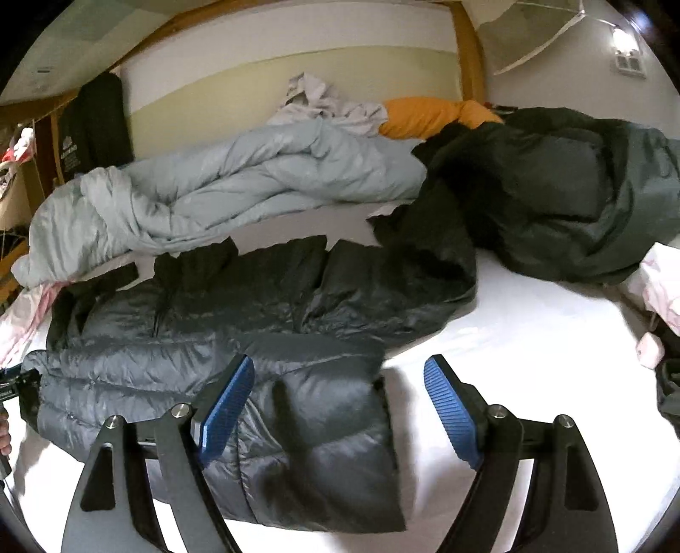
**Question:** If I'm looking through this camera, how far away is the surface at (249,142)? Use a full sentence.
**Answer:** In this image, the depth of the surface at (249,142) is roughly 56.4 cm.

**Question:** If I'm looking through this camera, how far away is the surface at (277,141)? Use a full sentence.
**Answer:** In this image, the depth of the surface at (277,141) is roughly 55.8 cm.

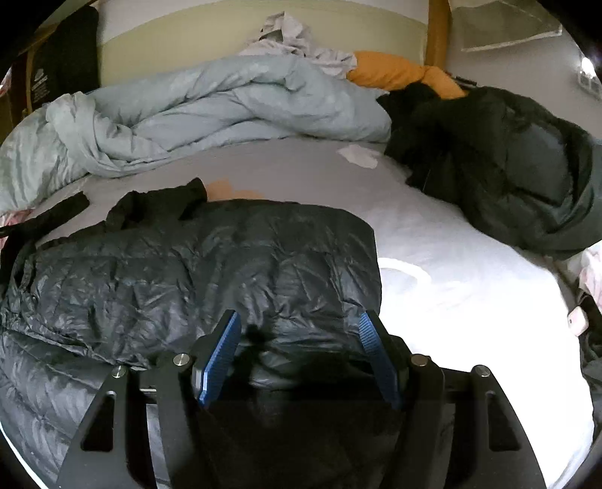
**Question:** If I'm looking through this camera, how far away is the surface at (248,354)? Use a full sentence.
**Answer:** In this image, the depth of the surface at (248,354) is roughly 13.8 cm.

**Question:** If I'm looking through this camera, how far away is the surface at (384,271)? Use a full sentence.
**Answer:** In this image, the depth of the surface at (384,271) is roughly 23.4 cm.

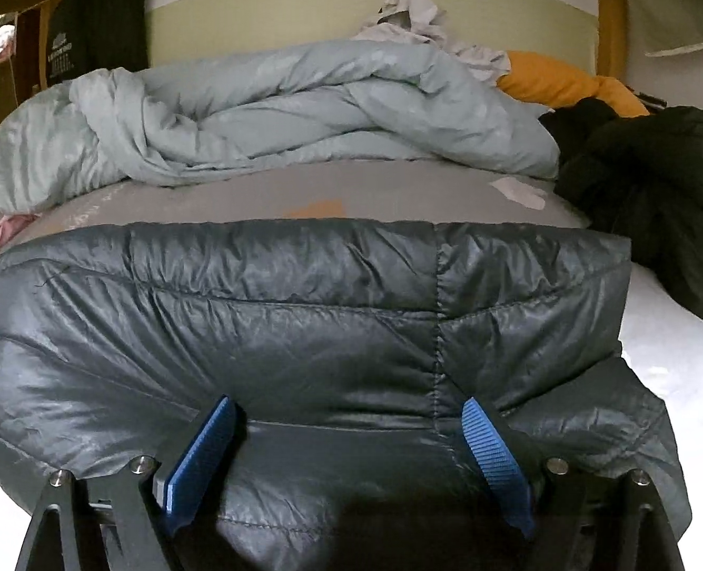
**Question:** If I'm looking through this camera, how far away is the surface at (551,80)? Use a full sentence.
**Answer:** In this image, the depth of the surface at (551,80) is roughly 57.2 cm.

**Question:** If I'm looking through this camera, how far away is the surface at (388,284)? Use a full sentence.
**Answer:** In this image, the depth of the surface at (388,284) is roughly 10.3 cm.

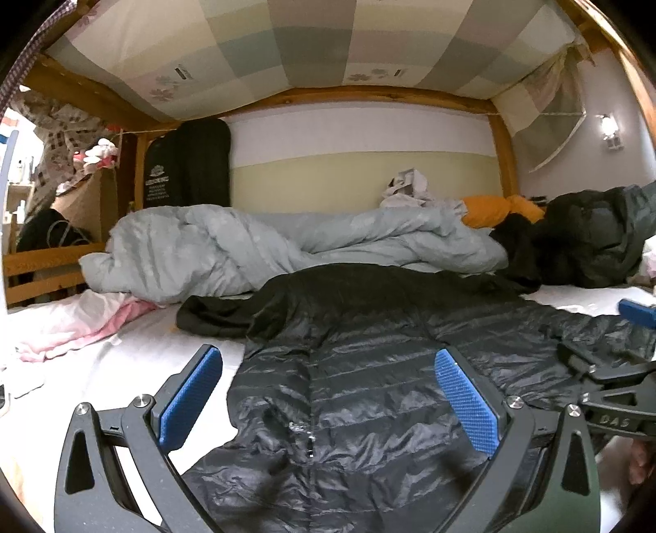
**Question:** If I'm looking through this camera, how far away is the surface at (392,82)? Use a full sentence.
**Answer:** In this image, the depth of the surface at (392,82) is roughly 88.6 cm.

**Question:** If I'm looking through this camera, how far away is the surface at (414,80)? Use a full sentence.
**Answer:** In this image, the depth of the surface at (414,80) is roughly 85.6 cm.

